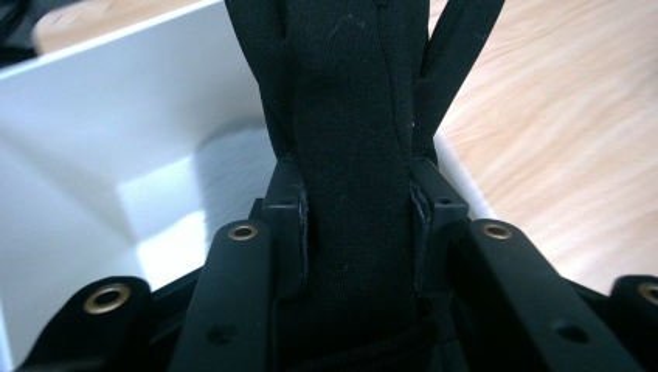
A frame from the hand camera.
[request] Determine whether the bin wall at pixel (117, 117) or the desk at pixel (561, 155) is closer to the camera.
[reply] the bin wall
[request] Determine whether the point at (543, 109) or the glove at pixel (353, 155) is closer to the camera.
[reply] the glove at pixel (353, 155)
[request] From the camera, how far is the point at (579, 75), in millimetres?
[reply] 358 millimetres
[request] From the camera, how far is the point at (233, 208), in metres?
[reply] 0.297 metres
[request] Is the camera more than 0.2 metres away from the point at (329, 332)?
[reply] no
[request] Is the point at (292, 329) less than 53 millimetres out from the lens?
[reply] no
